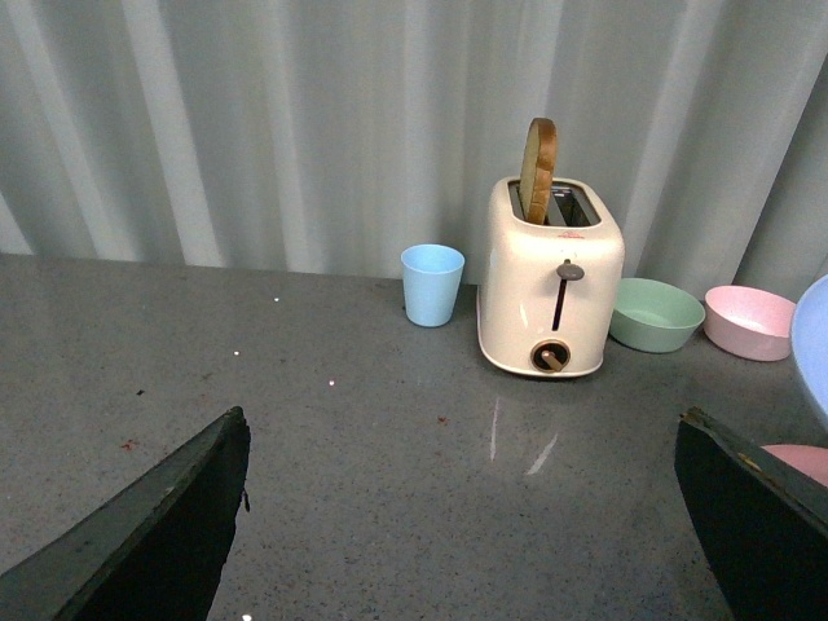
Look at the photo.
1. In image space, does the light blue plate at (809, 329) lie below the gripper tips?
No.
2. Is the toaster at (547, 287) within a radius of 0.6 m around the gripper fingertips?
Yes.
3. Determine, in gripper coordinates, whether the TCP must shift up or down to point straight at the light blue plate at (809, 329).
Down.
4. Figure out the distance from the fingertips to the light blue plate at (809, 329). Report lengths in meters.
Approx. 0.325 m.
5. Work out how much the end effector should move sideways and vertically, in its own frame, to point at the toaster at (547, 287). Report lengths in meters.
0.121 m right / 0.154 m down.
